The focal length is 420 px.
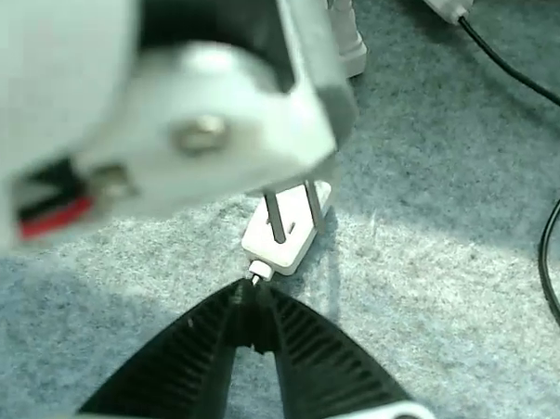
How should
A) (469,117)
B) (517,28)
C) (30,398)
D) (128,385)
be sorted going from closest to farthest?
(128,385), (30,398), (469,117), (517,28)

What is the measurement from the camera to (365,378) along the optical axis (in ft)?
0.287

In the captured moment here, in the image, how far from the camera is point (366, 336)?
0.644 feet

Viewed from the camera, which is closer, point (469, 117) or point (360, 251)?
point (360, 251)

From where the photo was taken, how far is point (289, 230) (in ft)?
0.653

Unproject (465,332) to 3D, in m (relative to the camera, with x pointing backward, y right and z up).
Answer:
(-0.194, 0.087, -0.057)

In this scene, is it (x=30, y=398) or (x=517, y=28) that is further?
(x=517, y=28)

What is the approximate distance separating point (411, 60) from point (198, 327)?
0.723 feet

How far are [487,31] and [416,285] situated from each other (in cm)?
17.2

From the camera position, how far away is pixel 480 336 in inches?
7.61

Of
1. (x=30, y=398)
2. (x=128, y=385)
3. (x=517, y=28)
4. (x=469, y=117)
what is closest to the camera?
(x=128, y=385)

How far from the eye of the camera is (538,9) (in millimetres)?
268

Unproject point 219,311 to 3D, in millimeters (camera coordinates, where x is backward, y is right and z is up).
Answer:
(-107, -15, -26)

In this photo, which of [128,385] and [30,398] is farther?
[30,398]

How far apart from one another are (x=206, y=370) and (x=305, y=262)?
12.6 cm

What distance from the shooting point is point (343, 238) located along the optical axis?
21.5cm

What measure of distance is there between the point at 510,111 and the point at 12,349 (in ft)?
0.952

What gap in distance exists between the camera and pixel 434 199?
0.221 m

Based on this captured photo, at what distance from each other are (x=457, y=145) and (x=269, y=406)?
16.8 cm

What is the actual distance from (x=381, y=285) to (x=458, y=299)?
0.121ft

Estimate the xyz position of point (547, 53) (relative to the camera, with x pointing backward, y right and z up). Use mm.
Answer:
(-255, 164, 96)

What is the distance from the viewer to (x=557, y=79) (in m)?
0.247

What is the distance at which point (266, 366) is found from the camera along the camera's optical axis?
19.4 cm
